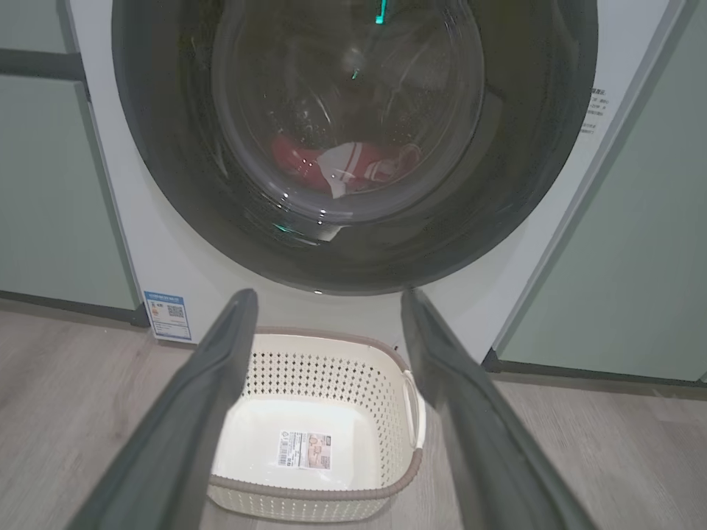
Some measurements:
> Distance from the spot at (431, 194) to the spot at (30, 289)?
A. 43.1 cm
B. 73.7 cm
B
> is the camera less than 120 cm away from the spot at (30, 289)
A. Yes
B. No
A
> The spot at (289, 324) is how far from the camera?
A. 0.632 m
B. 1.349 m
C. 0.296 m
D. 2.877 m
A
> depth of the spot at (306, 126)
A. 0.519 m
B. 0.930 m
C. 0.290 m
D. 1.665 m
A
